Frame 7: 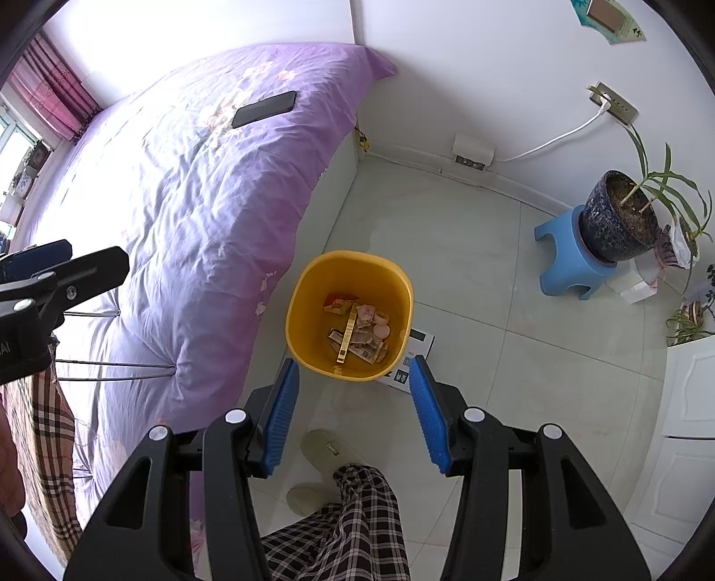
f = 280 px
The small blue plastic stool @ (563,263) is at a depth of twenty-seven inches.
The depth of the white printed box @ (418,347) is twenty-six inches.
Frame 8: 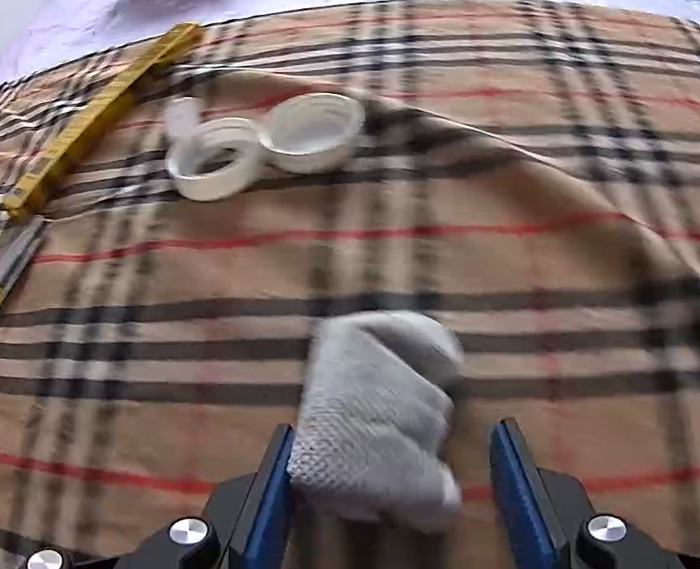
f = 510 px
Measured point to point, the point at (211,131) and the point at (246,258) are three inches apart.
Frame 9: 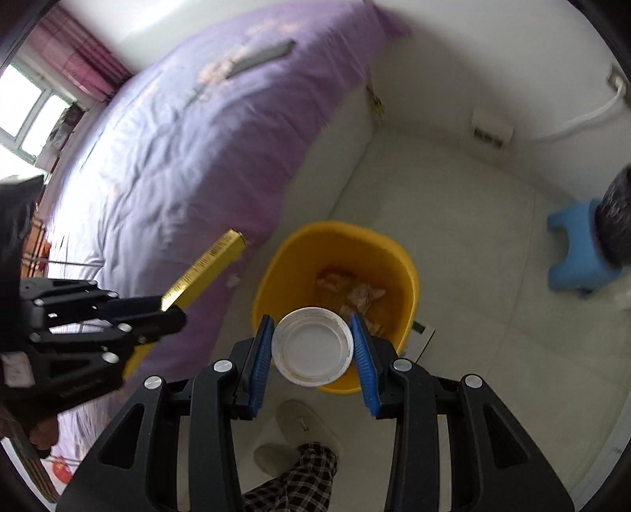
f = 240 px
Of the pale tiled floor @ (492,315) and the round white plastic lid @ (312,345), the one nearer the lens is the round white plastic lid.
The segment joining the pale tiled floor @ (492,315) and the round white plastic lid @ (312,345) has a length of twenty-seven inches.
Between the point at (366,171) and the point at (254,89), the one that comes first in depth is the point at (254,89).
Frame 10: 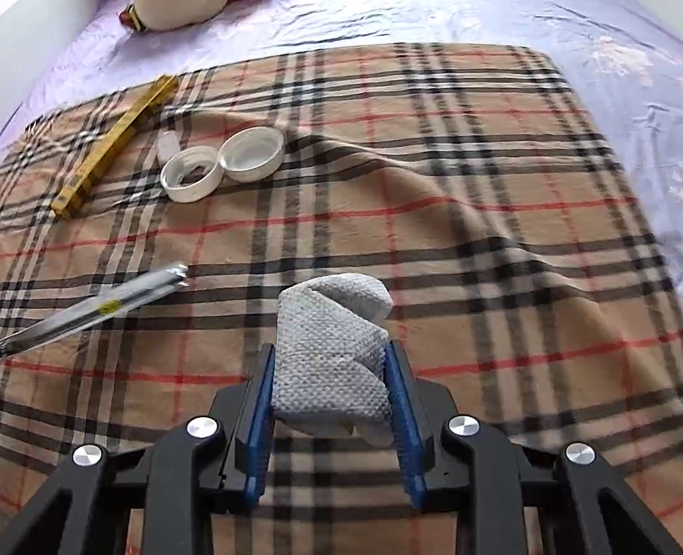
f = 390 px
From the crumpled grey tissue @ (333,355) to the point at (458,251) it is four inches.
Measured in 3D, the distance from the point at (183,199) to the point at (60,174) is six inches.
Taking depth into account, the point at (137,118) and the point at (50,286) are six inches apart.
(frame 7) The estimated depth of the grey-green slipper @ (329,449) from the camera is twenty-eight inches.
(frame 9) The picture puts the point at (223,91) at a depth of fourteen inches.
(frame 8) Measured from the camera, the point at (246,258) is seven inches away.
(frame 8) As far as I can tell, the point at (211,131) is eight inches from the camera.
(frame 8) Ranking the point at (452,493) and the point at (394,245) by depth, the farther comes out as the point at (394,245).
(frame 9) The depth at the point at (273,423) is twenty-five inches.
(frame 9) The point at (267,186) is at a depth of fourteen inches.
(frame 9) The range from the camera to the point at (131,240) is twelve inches.
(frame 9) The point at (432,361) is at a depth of twenty-two inches.
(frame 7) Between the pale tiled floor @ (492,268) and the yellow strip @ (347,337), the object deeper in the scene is the pale tiled floor.
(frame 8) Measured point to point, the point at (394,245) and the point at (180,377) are three inches apart.
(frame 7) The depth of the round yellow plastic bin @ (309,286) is twenty-one inches.
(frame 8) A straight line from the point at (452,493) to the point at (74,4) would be sixty inches long.
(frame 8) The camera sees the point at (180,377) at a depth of six inches.
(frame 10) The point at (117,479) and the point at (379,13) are forty-two inches apart.
